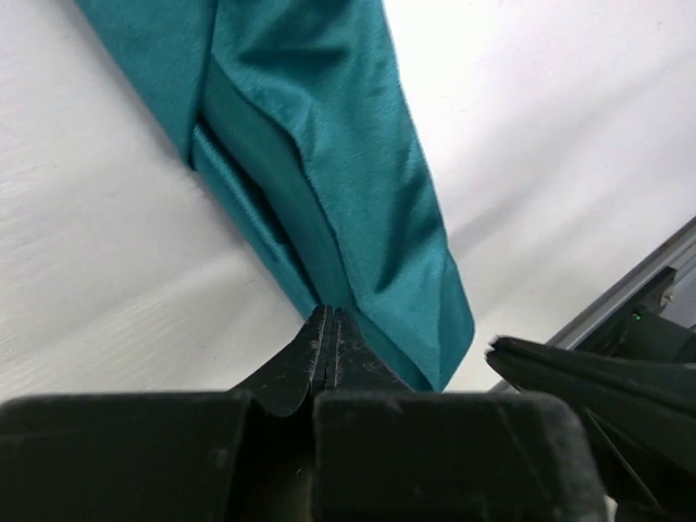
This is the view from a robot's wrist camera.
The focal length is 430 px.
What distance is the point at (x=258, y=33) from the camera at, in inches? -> 5 in
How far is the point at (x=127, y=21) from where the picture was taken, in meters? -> 0.11 m
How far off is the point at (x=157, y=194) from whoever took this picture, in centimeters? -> 15 cm
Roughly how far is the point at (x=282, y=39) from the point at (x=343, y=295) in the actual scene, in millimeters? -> 106 mm
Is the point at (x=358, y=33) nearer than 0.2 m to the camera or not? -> yes
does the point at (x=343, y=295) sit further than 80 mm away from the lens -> yes
